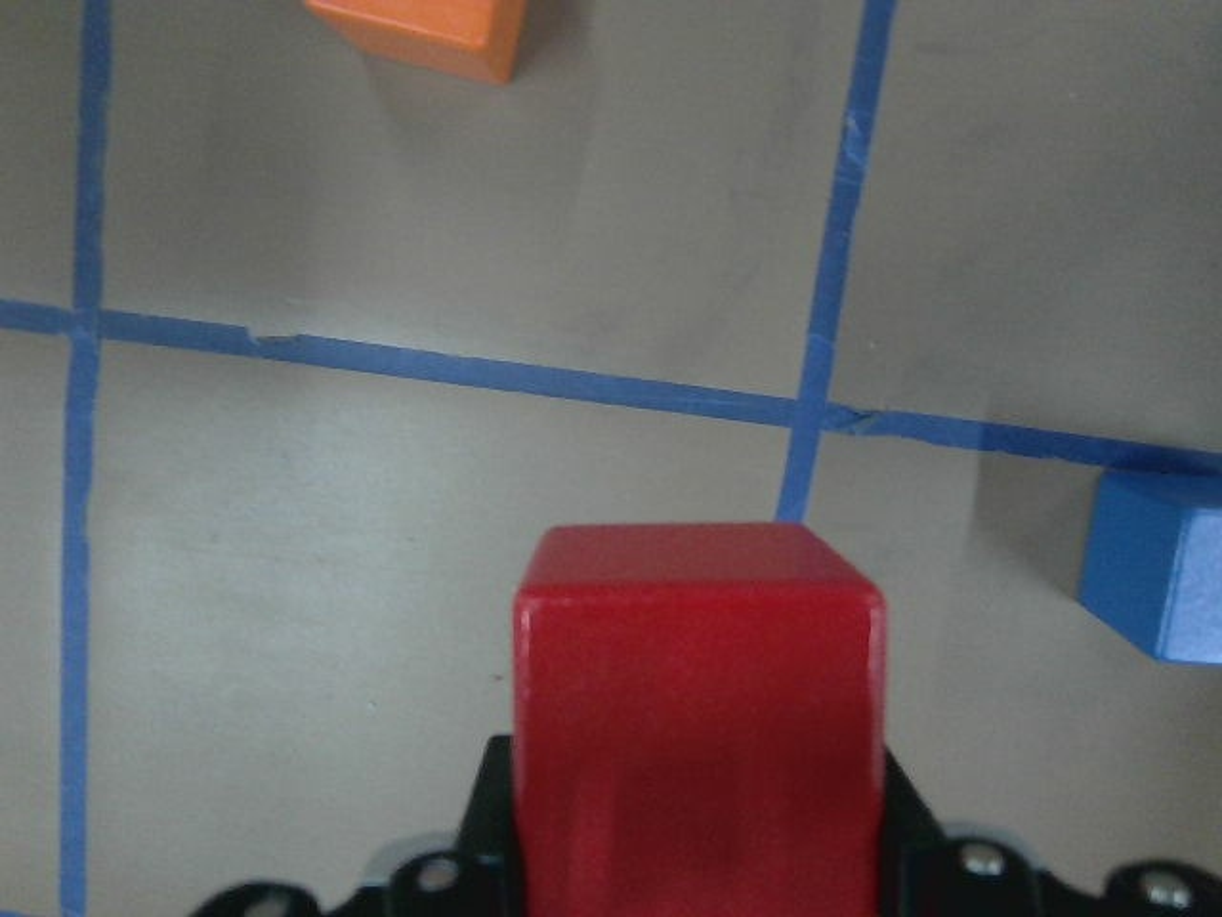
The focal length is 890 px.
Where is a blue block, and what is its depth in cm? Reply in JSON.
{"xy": [1152, 577], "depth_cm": 27.2}
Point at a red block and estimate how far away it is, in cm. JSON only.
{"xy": [697, 696], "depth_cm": 11.7}
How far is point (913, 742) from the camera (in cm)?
32.6
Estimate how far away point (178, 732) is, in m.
0.33
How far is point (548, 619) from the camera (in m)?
0.12
